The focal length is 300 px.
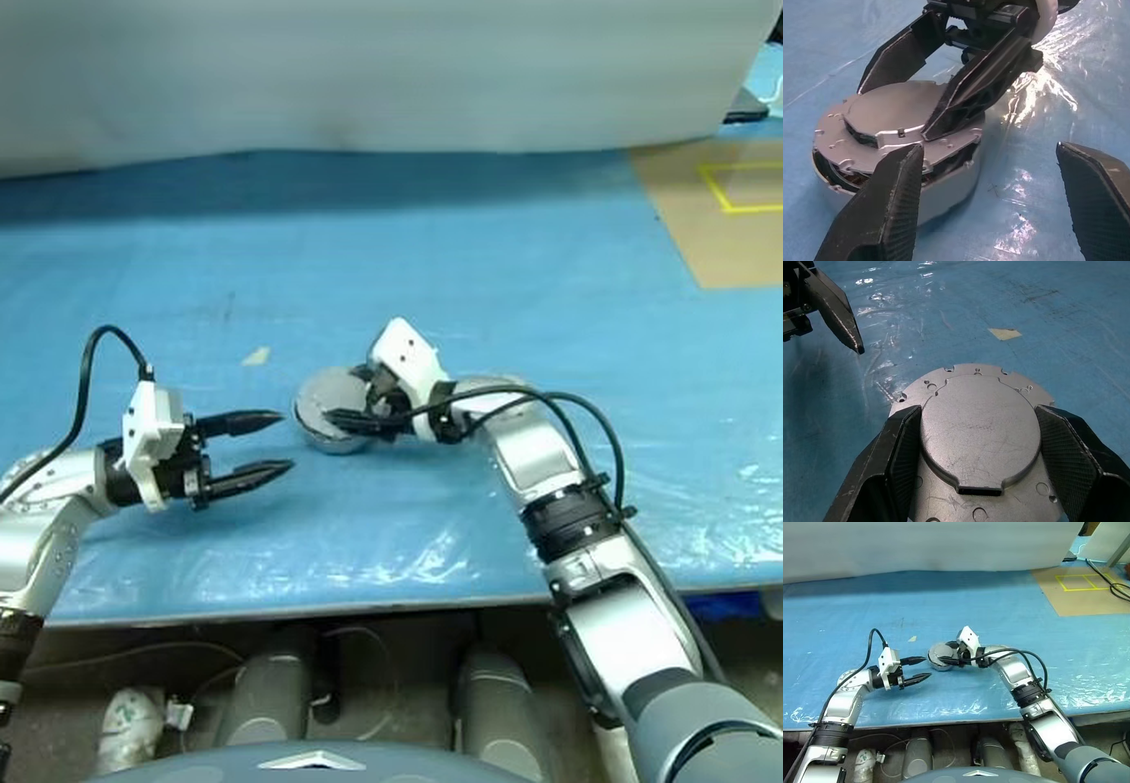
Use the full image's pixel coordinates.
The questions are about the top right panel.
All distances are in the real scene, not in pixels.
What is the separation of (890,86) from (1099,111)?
0.545 ft

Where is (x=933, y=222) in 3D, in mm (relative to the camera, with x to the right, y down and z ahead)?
(-12, 49, 159)

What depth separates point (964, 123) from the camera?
0.478 ft

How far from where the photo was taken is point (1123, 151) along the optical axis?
20.2cm

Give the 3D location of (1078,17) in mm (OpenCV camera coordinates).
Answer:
(167, -154, 398)

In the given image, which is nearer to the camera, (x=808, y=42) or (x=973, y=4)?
(x=973, y=4)

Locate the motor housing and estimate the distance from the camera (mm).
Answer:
(941, 188), 142 mm

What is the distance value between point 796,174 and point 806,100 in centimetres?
8.4

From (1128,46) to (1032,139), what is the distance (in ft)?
0.720

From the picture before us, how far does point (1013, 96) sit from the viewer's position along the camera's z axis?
0.831 feet

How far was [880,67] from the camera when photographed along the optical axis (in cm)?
16.9

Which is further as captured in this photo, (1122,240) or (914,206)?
(914,206)

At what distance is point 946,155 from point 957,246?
0.161 ft

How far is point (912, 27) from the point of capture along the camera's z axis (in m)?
0.177

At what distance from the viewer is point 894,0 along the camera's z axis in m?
0.452

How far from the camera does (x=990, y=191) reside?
0.572 ft

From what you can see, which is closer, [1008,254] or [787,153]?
[1008,254]

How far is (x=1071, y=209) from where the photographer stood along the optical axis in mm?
98
